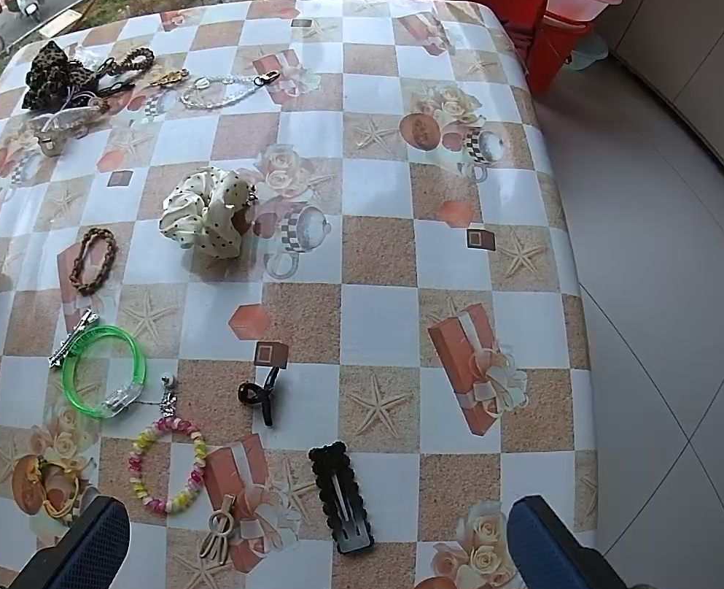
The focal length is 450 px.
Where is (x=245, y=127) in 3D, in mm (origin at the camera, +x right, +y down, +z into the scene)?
(-114, -176, 431)

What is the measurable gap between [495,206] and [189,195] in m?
0.272

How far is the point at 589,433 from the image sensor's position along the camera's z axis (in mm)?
324

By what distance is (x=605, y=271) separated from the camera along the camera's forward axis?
106.6 cm

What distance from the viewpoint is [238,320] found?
1.149 feet

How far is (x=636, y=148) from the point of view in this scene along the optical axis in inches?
49.83

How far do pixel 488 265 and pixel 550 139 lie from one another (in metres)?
1.063

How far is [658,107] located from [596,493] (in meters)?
1.734

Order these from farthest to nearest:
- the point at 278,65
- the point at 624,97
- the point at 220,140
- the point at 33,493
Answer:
the point at 624,97
the point at 278,65
the point at 220,140
the point at 33,493

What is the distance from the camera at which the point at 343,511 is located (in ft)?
0.967

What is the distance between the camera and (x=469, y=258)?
1.261 feet

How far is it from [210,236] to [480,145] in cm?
28.0

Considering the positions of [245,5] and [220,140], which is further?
[245,5]

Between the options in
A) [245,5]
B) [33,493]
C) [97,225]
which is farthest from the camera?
[245,5]

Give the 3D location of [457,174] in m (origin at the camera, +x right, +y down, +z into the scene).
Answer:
(0.093, -0.118, 0.420)

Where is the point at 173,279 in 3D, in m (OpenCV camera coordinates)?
(-0.160, -0.017, 0.361)

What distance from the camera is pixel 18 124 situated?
1.423 feet

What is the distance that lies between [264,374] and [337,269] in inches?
4.12

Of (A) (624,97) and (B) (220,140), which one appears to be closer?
(B) (220,140)

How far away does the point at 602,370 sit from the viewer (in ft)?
3.164

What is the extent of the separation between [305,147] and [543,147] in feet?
0.817

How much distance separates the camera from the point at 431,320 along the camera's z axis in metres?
0.361

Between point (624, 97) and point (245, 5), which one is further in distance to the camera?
point (624, 97)
